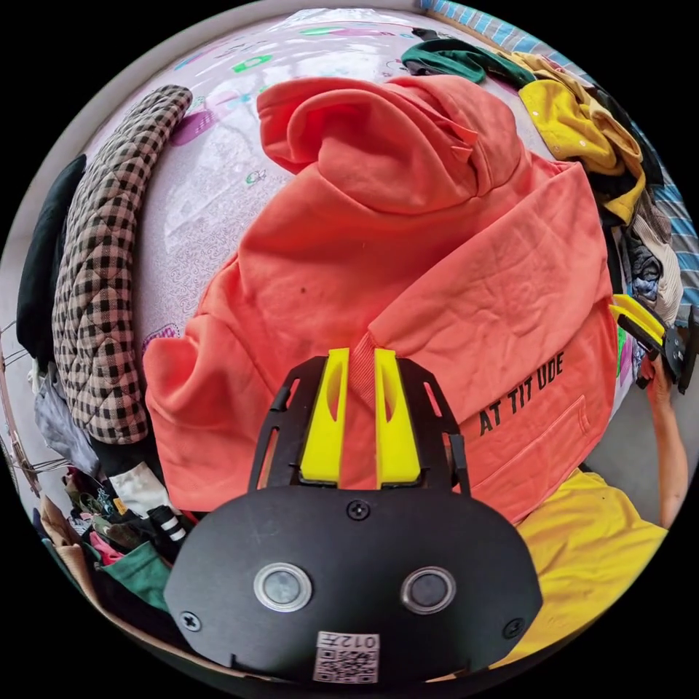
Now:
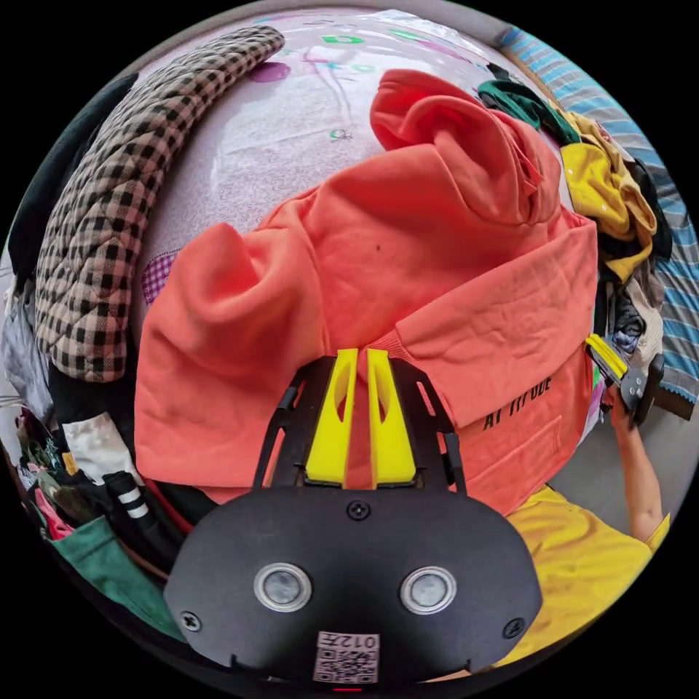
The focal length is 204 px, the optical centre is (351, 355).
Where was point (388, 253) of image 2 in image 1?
[314, 291]
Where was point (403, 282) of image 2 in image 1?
[338, 315]
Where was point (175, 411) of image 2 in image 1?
[186, 458]
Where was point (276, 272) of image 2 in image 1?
[199, 365]
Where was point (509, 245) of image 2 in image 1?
[460, 228]
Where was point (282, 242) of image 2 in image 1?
[204, 330]
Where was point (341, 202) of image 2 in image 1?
[258, 258]
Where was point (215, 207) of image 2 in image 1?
[171, 291]
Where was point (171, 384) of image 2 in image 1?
[177, 440]
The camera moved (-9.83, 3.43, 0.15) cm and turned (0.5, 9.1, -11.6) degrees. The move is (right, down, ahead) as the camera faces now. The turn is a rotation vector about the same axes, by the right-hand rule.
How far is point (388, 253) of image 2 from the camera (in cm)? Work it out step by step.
Same point in image 1: (314, 291)
Lens distortion: too large to triangulate
Depth by eye ≈ 20.4 cm
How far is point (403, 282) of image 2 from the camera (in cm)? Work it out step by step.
Same point in image 1: (338, 315)
Lens distortion: small
Without the rotation = (338, 315) rotated by (-0.5, -9.1, 11.6) degrees = (314, 311)
Shift in x = 314 - 403 = -89 px
Pixels from centre = 314 - 351 = -37 px
Depth = (focal length · move right - pixels from centre · move ahead) / shift = (204 · (-9.83) - (-37) · 0.15) / (-89) = (-2005.32 - (-5.55)) / (-89) = -1999.77 / (-89) = 22.5 cm
